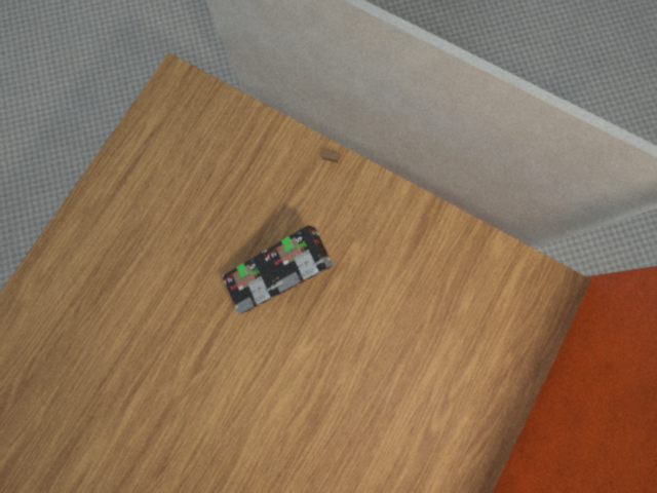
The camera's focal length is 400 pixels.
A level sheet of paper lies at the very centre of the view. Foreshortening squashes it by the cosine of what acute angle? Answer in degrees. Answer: 10 degrees
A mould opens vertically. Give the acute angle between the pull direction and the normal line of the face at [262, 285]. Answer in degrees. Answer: 26 degrees
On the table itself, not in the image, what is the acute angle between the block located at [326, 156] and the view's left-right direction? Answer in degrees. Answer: 14 degrees
